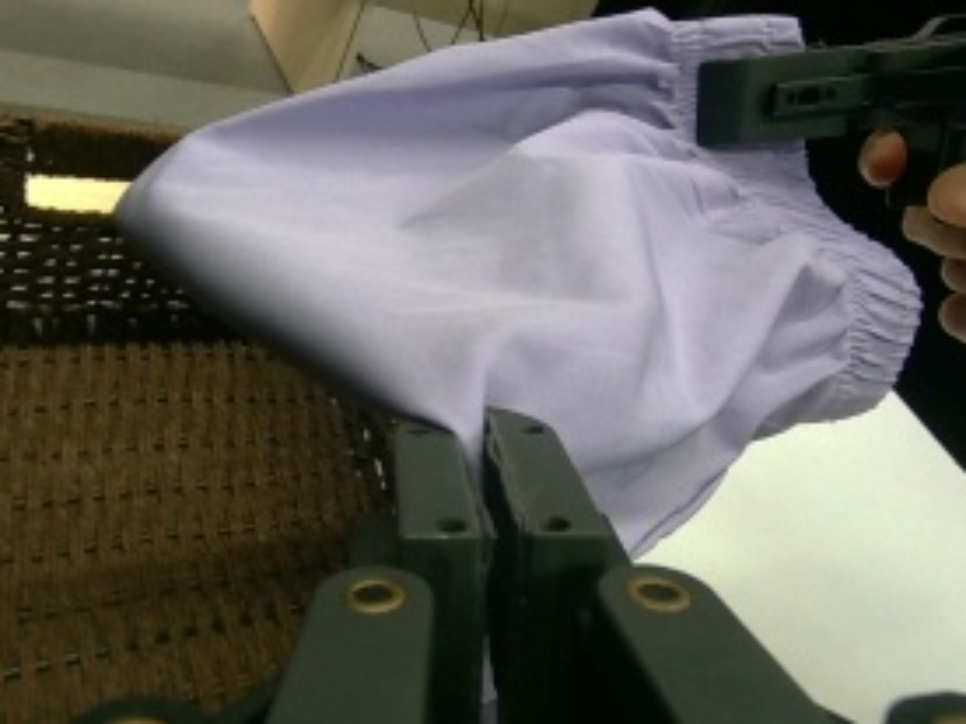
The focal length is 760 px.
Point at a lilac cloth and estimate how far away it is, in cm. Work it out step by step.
Position in the image: (463, 225)
Edge pixels: (428, 58), (647, 543)
Apparent span = √((647 − 428)² + (543 − 58)²) = 532 px
Real span ≈ 12.8 cm
Depth = focal length × real span / apparent span = 760 × 12.8 / 532 = 18.3 cm
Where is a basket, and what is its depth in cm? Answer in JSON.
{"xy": [26, 491], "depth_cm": 33.2}
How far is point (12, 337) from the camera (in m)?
0.377
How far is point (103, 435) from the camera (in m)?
0.363
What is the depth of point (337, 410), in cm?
43.2
